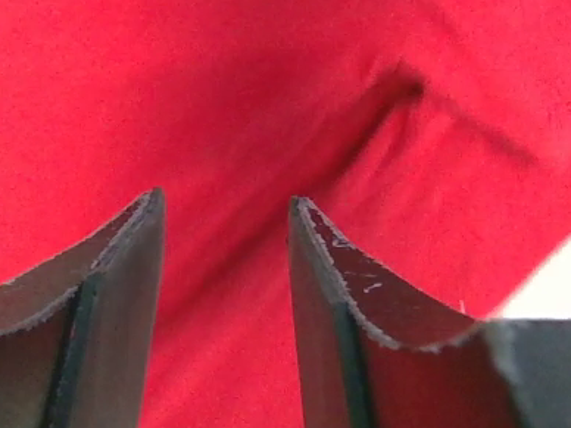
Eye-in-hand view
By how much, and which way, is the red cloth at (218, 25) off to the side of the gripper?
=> 5 mm to the left
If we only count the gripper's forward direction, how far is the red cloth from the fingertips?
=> About 76 mm
